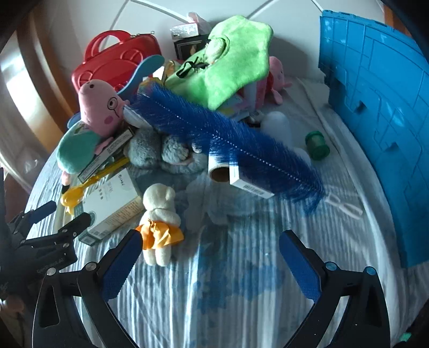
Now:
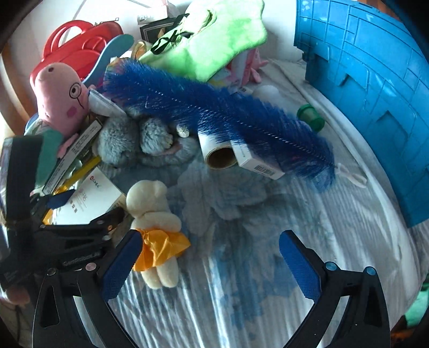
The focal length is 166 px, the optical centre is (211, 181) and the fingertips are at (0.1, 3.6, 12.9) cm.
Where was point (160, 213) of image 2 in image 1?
[167, 211]
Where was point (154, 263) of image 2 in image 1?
[154, 246]
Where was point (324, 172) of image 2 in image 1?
[311, 198]
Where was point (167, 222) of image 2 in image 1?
[170, 218]
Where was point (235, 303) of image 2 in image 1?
[205, 291]
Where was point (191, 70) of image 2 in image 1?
[204, 98]
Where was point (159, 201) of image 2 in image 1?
[167, 202]
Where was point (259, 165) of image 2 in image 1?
[246, 185]
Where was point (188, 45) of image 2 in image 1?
[203, 75]
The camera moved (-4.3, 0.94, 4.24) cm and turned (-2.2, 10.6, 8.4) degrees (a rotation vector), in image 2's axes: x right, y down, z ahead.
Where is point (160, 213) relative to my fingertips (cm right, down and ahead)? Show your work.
In image 1: (167, 211)
Lens distortion: small
Without the rotation = (167, 211) rotated by (2.2, -10.6, -8.4) degrees = (137, 215)
Shift in x = 137 − 160 = -23 px
Pixels from centre = 137 − 211 = -74 px
Depth = (focal length × move right − pixels from centre × move ahead) ÷ shift = (166 × (-4.3) − (-74) × 4.24) ÷ (-23) = (-713.8 − (-313.76)) ÷ (-23) = -400.04 ÷ (-23) = 17.4 cm
Right of the camera ≈ -5.5 cm
Down from the camera ≈ 3.6 cm
Offset = (right, down, depth) − fingertips = (-5.5, 3.6, 17.4) − (0.1, 3.6, 12.9) = (-5.6, 0.0, 4.5) cm
Between the fingers? no
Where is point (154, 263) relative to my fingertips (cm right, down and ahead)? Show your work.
In image 1: (154, 246)
Lens distortion: significant, but it mostly cancels in the depth
Without the rotation = (154, 246) rotated by (2.2, -10.6, -8.4) degrees = (129, 254)
Shift in x = 129 − 154 = -25 px
Pixels from centre = 129 − 211 = -82 px
Depth = (focal length × move right − pixels from centre × move ahead) ÷ shift = (166 × (-4.3) − (-82) × 4.24) ÷ (-25) = (-713.8 − (-347.68)) ÷ (-25) = -366.12 ÷ (-25) = 14.6 cm
Right of the camera ≈ -5.8 cm
Down from the camera ≈ 8.4 cm
Offset = (right, down, depth) − fingertips = (-5.8, 8.4, 14.6) − (0.1, 3.6, 12.9) = (-5.9, 4.8, 1.7) cm
Between the fingers? no
